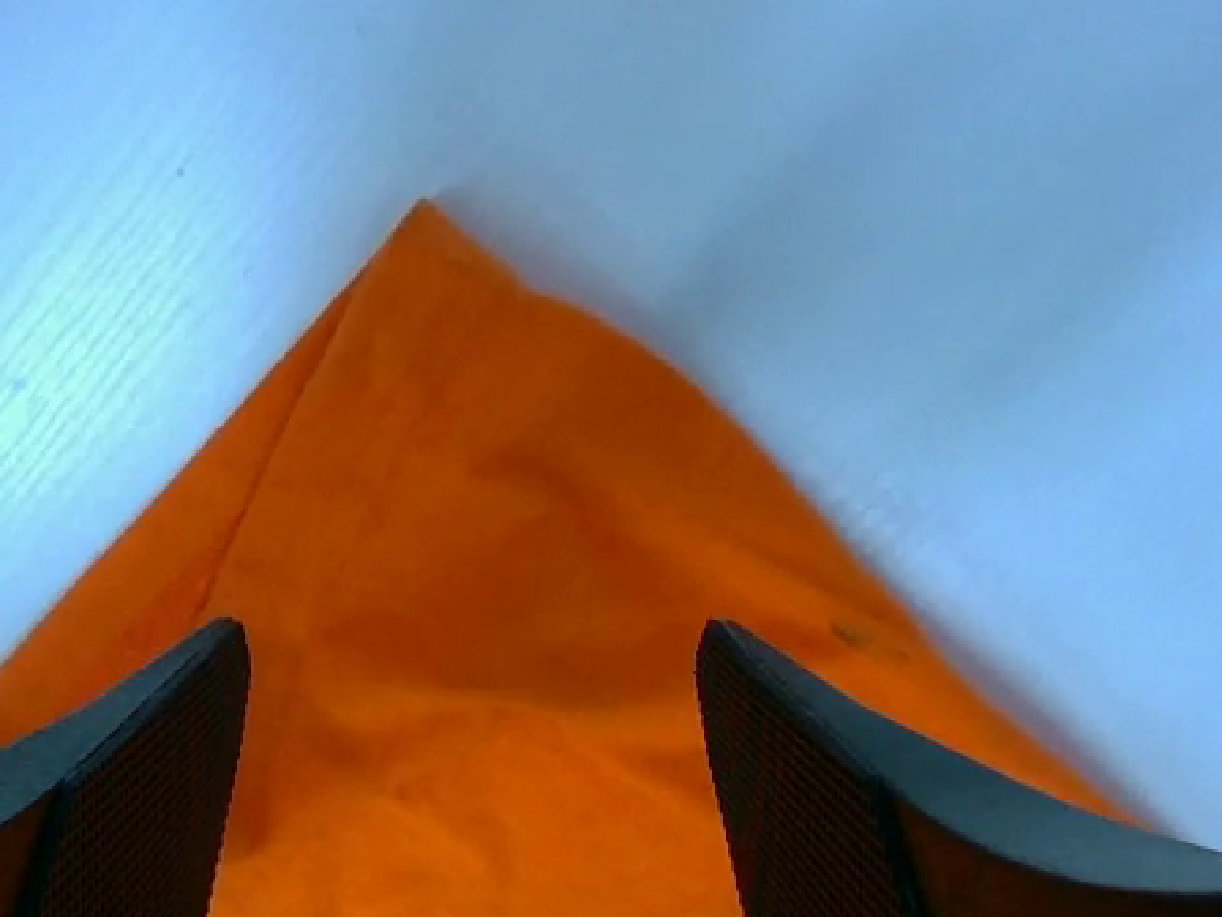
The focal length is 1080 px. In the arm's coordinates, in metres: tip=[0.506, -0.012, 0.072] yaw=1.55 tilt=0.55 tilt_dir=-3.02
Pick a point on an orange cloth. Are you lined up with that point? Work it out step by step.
Orange cloth: at (475, 522)
Going straight down, the gripper lands at: (499, 523)
Gap right in the picture ≈ -0.004 m
Gap up in the picture ≈ 0.000 m
Picture right, in the arm's axes = (cos(yaw), sin(yaw)) = (cos(1.55), sin(1.55)) = (0.021, 1.000)
Picture up, in the arm's axes = (-sin(yaw), cos(yaw)) = (-1.000, 0.021)
Move = gap right × picture right + gap up × picture up = -0.004 × (0.021, 1.000) + 0.000 × (-1.000, 0.021) = (0.000, -0.004) m
Target = tip + move = (0.506, -0.012) + (0.000, -0.004) = (0.506, -0.016) m
Distance to move = √(0.000² + (-0.004)²) = 0.004 m
Lined up (within 0.02 m)? 0.004 < 0.02, so yes
